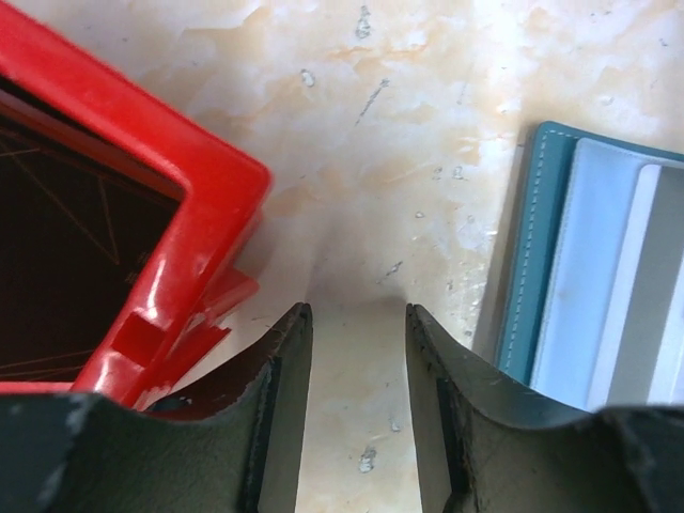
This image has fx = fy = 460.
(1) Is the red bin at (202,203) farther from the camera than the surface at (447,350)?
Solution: Nope
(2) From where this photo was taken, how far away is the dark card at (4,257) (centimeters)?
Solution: 9 cm
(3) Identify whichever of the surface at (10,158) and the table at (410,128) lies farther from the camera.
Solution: The table at (410,128)
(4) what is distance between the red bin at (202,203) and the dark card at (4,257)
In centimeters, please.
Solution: 5 cm
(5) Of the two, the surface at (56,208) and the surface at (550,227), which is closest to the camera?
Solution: The surface at (56,208)
